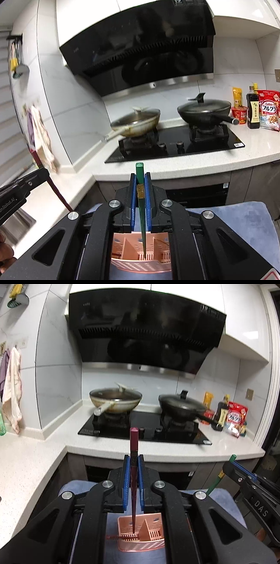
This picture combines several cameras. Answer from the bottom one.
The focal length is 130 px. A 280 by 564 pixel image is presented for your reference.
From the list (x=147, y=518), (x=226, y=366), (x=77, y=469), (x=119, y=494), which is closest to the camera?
(x=119, y=494)

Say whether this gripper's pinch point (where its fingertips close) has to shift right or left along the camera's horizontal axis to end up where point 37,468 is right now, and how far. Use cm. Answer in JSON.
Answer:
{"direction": "left", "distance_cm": 38.2}

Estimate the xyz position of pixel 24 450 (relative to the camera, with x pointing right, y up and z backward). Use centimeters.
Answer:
(-53.2, -12.5, -42.9)

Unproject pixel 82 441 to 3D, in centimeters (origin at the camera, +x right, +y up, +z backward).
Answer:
(-27.3, -8.6, -58.8)

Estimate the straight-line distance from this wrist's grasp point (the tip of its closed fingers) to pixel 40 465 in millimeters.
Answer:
478

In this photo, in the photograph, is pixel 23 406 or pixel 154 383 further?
pixel 154 383

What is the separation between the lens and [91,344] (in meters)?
0.74

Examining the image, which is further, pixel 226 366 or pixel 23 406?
pixel 226 366

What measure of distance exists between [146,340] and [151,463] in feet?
2.42

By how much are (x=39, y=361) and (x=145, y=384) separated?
0.79 m

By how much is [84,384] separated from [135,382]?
0.43m

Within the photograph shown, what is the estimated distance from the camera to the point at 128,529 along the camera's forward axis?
0.809ft

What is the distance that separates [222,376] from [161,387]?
24.32 inches

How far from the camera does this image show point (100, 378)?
995 mm

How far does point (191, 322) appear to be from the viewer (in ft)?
1.72

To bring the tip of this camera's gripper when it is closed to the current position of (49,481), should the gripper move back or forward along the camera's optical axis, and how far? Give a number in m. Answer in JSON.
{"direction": "forward", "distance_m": 0.261}

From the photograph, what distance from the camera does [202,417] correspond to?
0.61m

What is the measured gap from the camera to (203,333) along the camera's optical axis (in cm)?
56.0

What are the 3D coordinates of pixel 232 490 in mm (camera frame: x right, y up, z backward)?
(795, -558, -815)

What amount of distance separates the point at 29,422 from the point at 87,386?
616 millimetres

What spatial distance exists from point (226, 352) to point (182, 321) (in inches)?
28.24

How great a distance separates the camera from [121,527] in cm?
22.9

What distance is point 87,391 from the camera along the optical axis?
1.04 metres

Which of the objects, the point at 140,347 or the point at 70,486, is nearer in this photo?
the point at 70,486

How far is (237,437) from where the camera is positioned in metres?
0.84

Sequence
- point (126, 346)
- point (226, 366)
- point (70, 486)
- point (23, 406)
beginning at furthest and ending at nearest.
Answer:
point (226, 366), point (126, 346), point (23, 406), point (70, 486)

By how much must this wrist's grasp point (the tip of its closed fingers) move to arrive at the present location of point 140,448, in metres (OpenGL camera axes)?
(0.009, -0.080, -0.479)
